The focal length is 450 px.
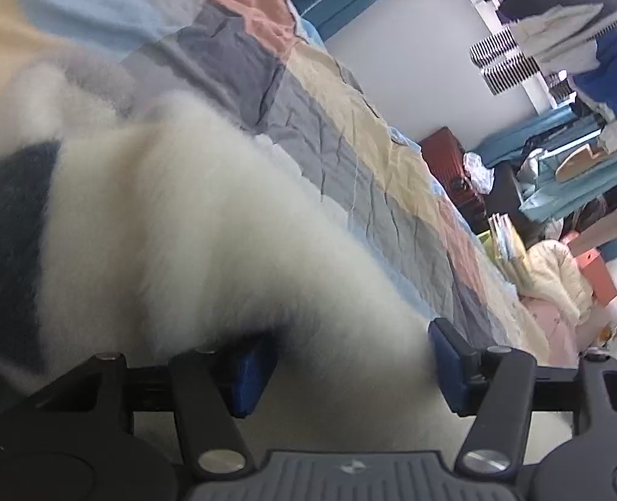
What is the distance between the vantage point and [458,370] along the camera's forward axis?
0.340 feet

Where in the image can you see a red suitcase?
(447, 160)

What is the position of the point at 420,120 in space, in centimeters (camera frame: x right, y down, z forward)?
(65.3, -76.9, 254.6)

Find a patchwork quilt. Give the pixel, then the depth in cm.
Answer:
(261, 46), 61.9 cm

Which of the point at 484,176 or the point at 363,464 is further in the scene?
the point at 484,176

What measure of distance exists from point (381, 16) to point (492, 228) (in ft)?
4.122

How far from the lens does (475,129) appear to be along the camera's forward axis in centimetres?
252.3

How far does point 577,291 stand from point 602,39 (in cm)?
121.8

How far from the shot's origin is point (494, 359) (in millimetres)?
100

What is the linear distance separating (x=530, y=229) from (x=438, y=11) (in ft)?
4.112

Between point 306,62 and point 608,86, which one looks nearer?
point 306,62

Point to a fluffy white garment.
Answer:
(189, 232)

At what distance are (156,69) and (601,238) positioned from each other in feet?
5.972

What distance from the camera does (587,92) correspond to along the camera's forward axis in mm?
1420

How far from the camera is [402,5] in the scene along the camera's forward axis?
2093 millimetres

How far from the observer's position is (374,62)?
7.679 feet

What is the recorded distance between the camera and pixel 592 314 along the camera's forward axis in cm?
208.4

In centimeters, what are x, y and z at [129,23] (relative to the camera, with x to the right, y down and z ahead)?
(-18.9, -22.6, 39.3)

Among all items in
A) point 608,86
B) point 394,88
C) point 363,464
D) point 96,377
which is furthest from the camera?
point 394,88

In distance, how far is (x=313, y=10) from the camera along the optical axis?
2.057 metres
